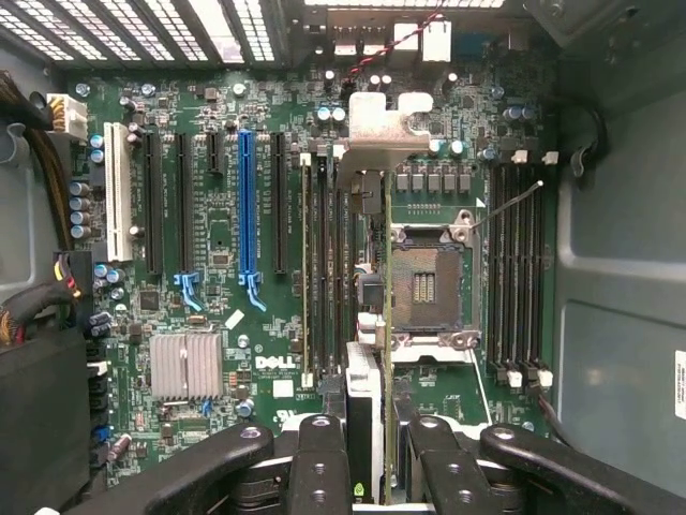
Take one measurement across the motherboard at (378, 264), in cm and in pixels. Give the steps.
Physical size: about 30.2 cm
Opposite edges: (95, 279), (550, 256)
Apparent size = sqrt((550 - 95)^2 + (279 - 256)^2) = 456 px
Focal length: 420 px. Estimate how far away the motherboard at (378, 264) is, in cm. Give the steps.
Depth = focal length * physical size / apparent size = 420 * 30.2 / 456 = 27.8 cm
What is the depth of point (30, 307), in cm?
21.1
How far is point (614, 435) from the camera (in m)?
0.232
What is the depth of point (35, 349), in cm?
21.4
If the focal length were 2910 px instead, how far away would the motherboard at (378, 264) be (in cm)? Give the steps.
Depth = focal length * physical size / apparent size = 2910 * 30.2 / 456 = 192.7 cm
